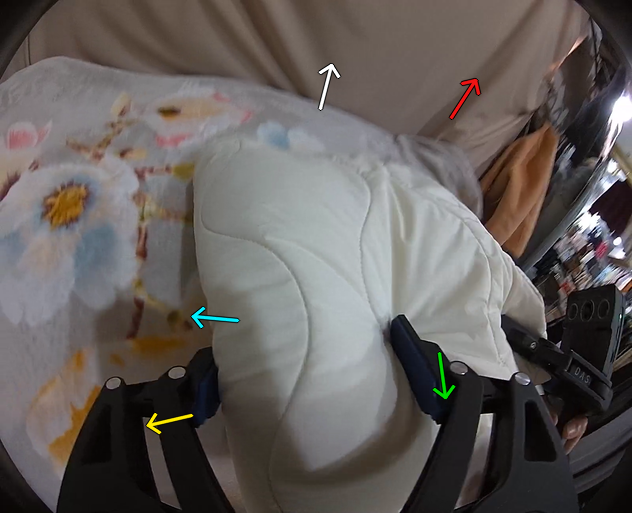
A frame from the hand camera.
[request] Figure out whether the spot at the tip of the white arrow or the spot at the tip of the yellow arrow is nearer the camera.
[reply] spot at the tip of the yellow arrow
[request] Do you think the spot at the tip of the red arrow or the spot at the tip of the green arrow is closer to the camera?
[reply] spot at the tip of the green arrow
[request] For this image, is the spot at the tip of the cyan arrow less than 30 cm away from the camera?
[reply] Yes.
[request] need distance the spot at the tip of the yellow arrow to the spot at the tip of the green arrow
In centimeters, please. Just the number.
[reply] 18.0
